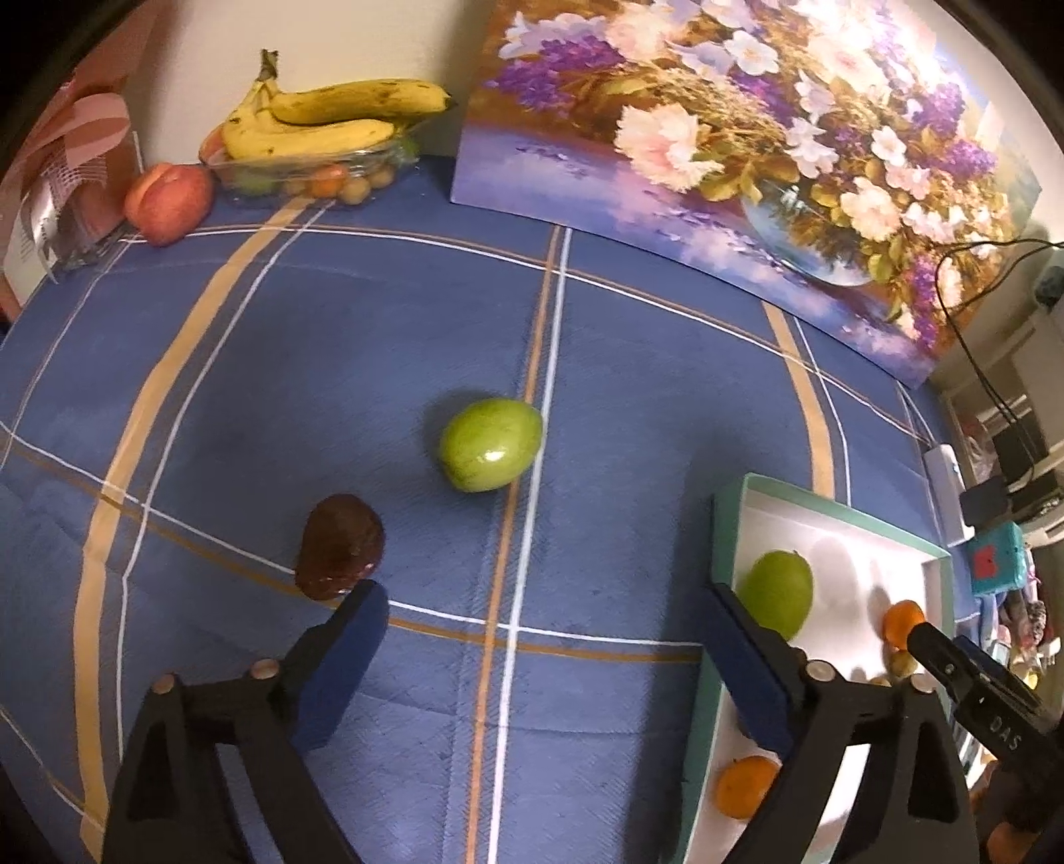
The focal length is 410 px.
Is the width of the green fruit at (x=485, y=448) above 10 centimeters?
no
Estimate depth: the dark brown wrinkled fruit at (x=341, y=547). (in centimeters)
14 centimeters
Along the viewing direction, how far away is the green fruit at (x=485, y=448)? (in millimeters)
163 millimeters
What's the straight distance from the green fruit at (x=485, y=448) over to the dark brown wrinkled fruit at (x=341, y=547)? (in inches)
3 inches
